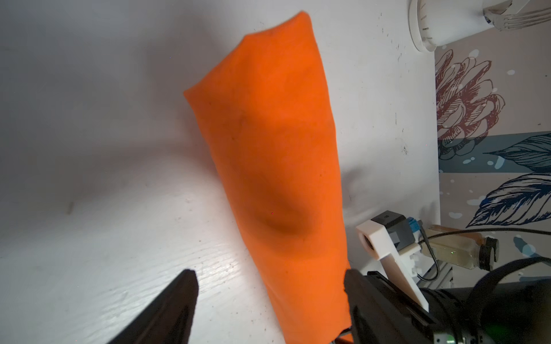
### Estimate the real-world distance between the spot at pixel (356, 87) and the spot at pixel (201, 195). Round it.
roughly 27 centimetres

### Of the two, the spot at pixel (269, 156) and the spot at pixel (467, 127), which one is farther back?
The spot at pixel (467, 127), by depth.

### From the camera, how far is the spot at pixel (201, 195)? Round it.
Looks like 17 centimetres.

